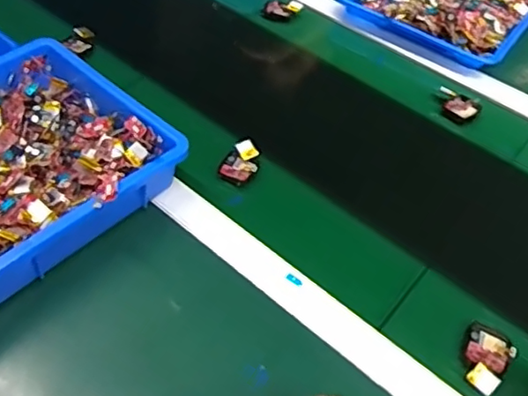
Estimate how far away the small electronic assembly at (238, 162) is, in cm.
64.6
